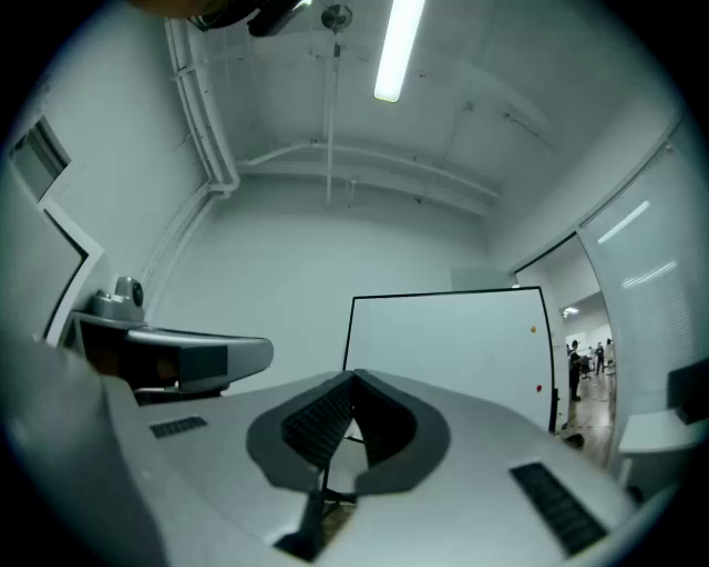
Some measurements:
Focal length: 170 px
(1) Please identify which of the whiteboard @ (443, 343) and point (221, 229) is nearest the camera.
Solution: whiteboard @ (443, 343)
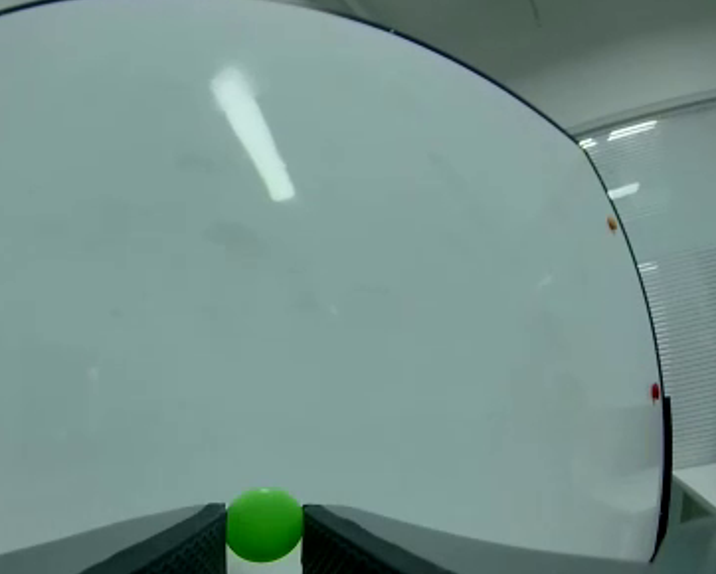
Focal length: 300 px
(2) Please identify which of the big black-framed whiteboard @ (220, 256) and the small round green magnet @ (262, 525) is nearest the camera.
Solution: small round green magnet
